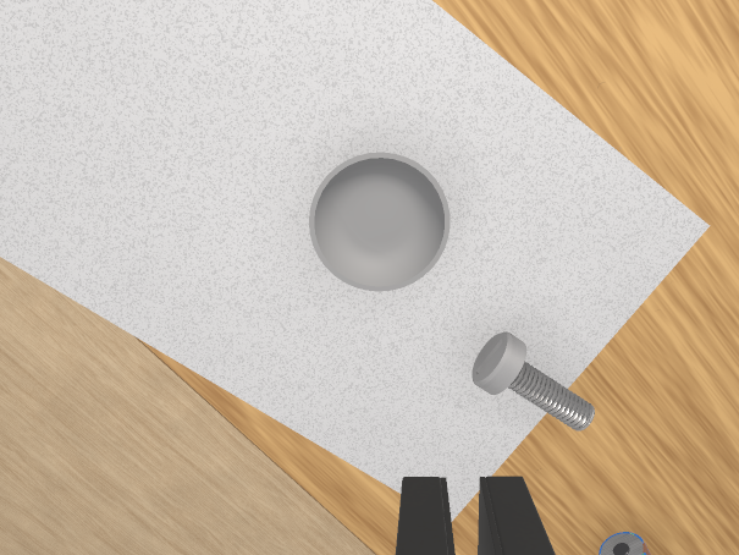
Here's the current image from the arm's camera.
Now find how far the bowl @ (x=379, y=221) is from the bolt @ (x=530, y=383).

13.3 cm or so.

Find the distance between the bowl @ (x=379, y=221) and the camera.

About 37.2 cm from the camera.

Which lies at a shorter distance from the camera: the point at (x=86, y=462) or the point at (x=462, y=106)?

The closer one is the point at (x=462, y=106).

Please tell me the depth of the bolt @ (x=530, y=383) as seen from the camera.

The camera is 37.8 cm from the bolt @ (x=530, y=383).

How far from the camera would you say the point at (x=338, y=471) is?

It's roughly 42.6 cm from the lens.

